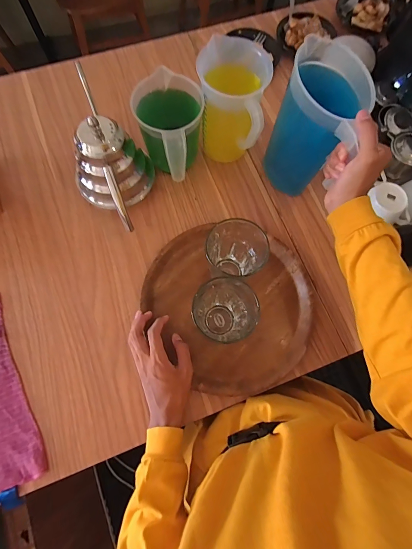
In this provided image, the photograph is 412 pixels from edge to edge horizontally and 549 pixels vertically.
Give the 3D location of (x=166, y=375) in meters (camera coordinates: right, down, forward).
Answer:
(-0.056, 0.145, 0.412)

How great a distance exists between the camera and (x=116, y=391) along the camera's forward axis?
470 millimetres

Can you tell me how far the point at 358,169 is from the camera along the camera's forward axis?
0.369m

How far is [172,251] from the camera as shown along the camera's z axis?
1.716 ft

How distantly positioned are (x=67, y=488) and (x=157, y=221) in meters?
1.133

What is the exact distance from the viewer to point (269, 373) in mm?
467

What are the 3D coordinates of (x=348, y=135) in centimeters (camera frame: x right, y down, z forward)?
(18.6, -18.2, 37.4)

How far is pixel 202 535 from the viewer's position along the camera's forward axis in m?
0.260

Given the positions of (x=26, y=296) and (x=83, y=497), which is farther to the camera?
(x=83, y=497)

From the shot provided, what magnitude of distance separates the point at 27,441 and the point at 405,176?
85.6 cm

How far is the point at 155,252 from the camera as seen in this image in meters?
0.535

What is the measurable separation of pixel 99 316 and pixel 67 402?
14.3 centimetres

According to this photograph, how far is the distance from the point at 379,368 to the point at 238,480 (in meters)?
0.234

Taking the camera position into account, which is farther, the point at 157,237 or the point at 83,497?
the point at 83,497

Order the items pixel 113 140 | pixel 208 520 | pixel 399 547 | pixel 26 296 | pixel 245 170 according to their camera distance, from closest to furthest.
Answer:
pixel 399 547, pixel 208 520, pixel 113 140, pixel 26 296, pixel 245 170

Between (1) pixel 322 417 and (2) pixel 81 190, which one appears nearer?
(1) pixel 322 417

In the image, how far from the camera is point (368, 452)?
10.90 inches

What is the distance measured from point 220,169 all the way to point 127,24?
5.999 ft

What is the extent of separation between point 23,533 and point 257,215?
1073 millimetres

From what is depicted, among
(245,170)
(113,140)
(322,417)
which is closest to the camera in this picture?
(322,417)

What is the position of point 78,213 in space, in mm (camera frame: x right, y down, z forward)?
(-244, -117, 550)

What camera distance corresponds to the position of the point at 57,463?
1.431 ft

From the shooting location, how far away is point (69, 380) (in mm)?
470
